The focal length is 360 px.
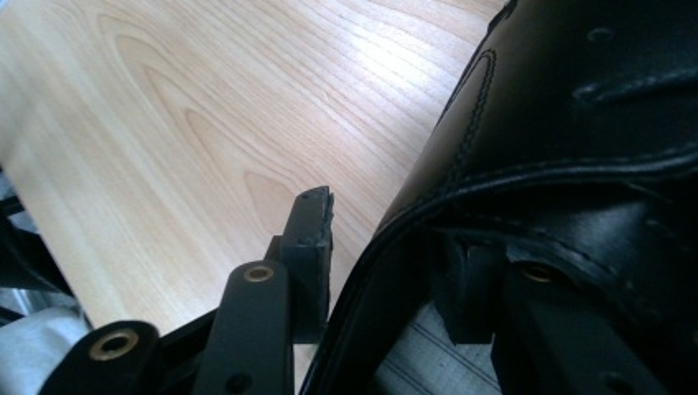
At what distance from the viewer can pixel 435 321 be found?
147mm

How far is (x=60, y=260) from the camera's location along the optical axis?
220 mm

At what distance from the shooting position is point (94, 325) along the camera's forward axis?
0.204 metres

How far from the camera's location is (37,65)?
259mm

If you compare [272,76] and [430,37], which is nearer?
[430,37]

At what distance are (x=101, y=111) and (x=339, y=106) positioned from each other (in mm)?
165

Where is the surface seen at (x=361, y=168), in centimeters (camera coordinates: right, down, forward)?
(0.7, -1.4, 17.0)

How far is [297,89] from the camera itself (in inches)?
7.40

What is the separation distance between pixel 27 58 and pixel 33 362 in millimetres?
216

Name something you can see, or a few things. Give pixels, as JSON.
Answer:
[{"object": "shoe", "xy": [577, 124]}]

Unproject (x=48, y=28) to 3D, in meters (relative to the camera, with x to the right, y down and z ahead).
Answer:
(-0.220, -0.125, 0.262)

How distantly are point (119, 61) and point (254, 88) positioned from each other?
0.109m

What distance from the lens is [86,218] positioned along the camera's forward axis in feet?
0.720

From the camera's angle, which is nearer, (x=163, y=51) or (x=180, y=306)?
(x=180, y=306)

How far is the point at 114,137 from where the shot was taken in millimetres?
223

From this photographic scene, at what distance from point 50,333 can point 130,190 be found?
0.128m

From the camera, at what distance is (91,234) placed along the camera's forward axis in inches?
8.49
